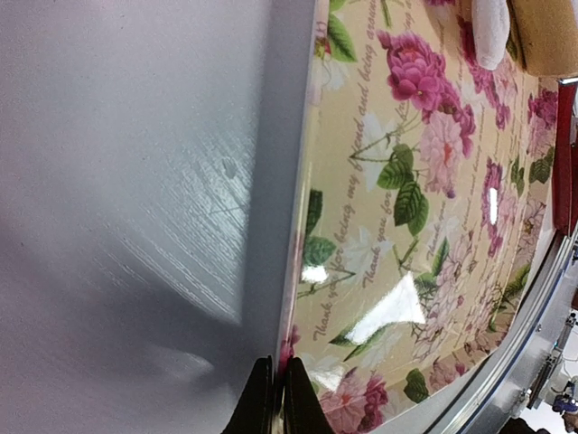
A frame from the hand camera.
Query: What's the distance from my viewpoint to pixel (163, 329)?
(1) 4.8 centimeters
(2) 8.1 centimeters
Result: 2
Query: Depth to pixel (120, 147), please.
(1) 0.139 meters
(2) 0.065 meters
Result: 2
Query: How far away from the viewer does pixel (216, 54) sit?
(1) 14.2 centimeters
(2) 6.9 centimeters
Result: 2
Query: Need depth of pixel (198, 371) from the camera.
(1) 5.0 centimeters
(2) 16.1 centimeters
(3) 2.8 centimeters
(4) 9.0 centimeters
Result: 4
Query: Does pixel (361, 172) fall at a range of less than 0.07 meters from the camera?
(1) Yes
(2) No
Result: 2
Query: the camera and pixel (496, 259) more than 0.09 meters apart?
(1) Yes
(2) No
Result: 1
